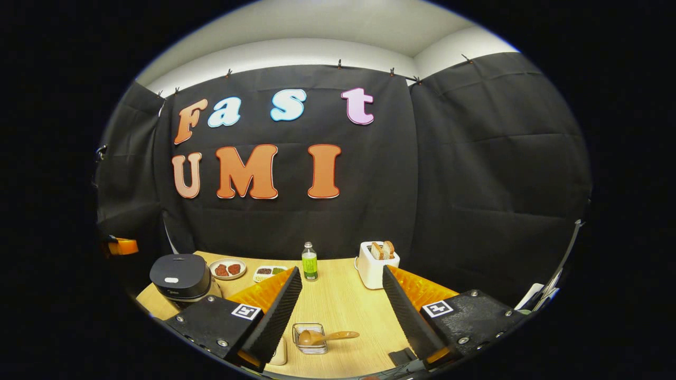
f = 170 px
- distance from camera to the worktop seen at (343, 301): 488 millimetres
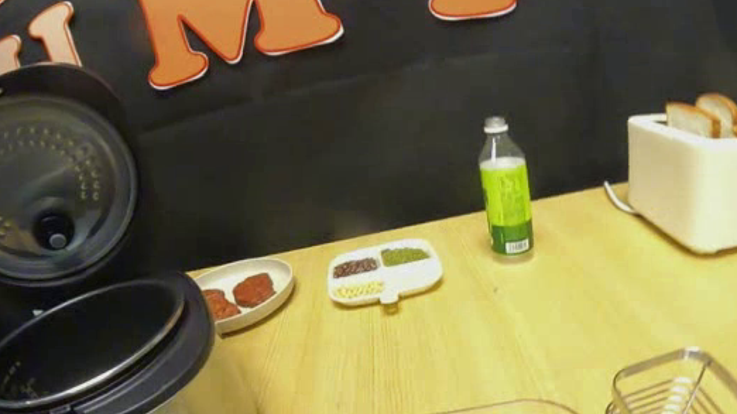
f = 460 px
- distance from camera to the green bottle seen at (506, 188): 559 millimetres
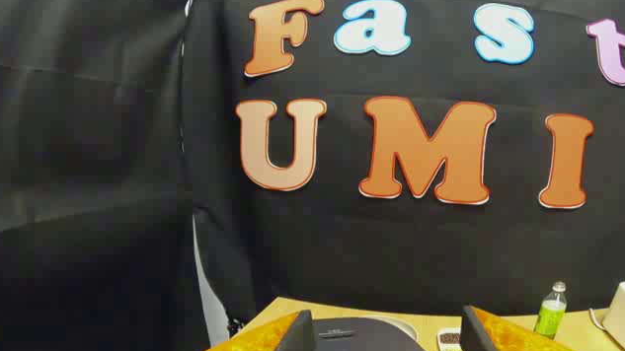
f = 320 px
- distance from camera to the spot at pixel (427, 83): 817 millimetres
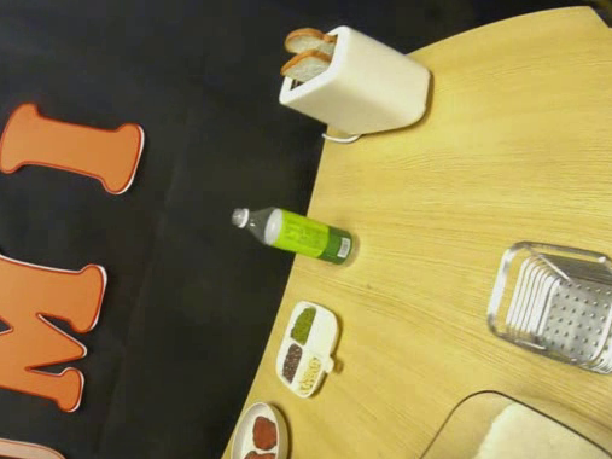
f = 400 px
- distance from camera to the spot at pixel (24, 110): 620 millimetres
